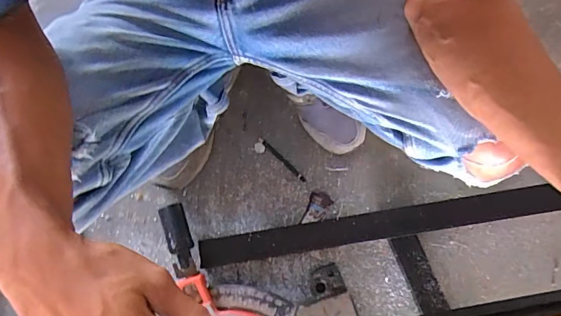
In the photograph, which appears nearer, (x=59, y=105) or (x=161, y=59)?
(x=59, y=105)

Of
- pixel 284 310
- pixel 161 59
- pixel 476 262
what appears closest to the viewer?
pixel 161 59

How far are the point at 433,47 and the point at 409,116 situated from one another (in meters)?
0.073

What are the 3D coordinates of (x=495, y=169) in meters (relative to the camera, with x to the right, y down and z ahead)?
(0.205, 0.011, 0.411)

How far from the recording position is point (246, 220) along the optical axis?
0.714m

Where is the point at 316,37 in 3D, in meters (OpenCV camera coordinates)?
(0.040, -0.133, 0.475)

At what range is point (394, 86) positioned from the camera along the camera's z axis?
0.446m

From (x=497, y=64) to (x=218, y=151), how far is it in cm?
47.8

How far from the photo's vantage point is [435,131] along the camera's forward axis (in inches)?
16.87

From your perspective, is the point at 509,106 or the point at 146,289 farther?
the point at 509,106

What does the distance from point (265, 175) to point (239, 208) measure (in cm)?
7.1

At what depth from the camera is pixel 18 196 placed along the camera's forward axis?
27.9 cm

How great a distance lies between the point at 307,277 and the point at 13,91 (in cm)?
51.3

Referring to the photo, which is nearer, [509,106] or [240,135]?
[509,106]

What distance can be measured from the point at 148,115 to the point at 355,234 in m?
0.383

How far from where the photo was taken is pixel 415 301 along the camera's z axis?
2.241 ft

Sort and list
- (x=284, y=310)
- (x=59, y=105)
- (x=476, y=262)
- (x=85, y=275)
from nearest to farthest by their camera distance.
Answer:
(x=85, y=275) < (x=59, y=105) < (x=284, y=310) < (x=476, y=262)

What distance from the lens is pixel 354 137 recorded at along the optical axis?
2.321 feet

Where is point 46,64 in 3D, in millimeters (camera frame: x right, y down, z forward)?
(-191, -77, 353)

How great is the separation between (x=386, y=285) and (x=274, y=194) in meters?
0.234

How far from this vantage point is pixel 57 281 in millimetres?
263

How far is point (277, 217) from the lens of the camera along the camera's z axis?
71.7cm

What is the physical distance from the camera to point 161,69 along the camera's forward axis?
0.474 meters
